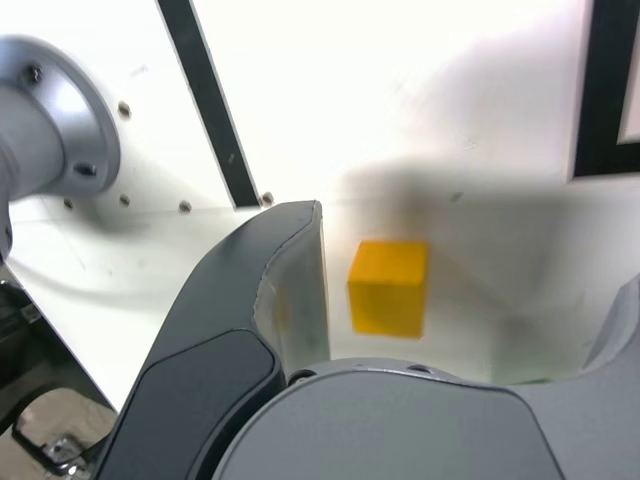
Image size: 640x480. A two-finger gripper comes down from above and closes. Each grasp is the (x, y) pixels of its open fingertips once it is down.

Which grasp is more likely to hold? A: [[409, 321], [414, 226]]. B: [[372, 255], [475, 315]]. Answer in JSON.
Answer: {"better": "A", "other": "finger_hits_object"}

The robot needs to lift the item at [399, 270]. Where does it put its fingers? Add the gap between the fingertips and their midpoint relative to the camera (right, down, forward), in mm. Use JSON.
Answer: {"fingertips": [[342, 273], [448, 280]], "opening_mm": 63, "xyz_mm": [46, 22, 235]}

